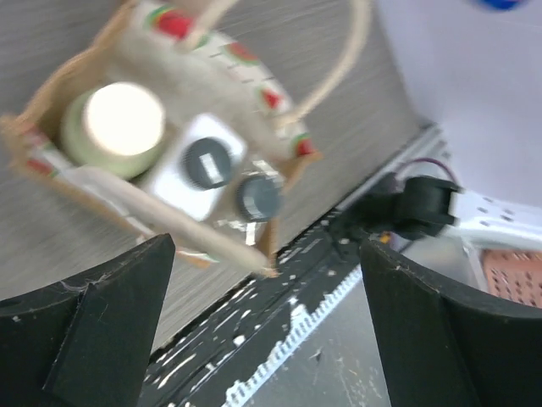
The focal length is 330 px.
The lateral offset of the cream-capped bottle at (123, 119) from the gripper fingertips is 95 millimetres to the left.
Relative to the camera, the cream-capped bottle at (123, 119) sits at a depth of 215 millimetres.
